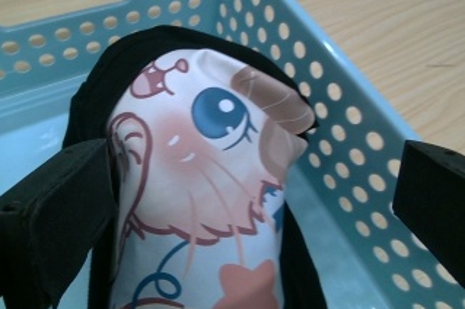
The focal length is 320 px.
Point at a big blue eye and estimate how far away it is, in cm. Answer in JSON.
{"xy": [220, 114], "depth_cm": 11.6}
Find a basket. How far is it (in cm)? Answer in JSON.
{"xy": [2, 75], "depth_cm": 19.5}
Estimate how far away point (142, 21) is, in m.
0.216
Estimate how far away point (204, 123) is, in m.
0.113
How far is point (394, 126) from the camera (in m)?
0.131
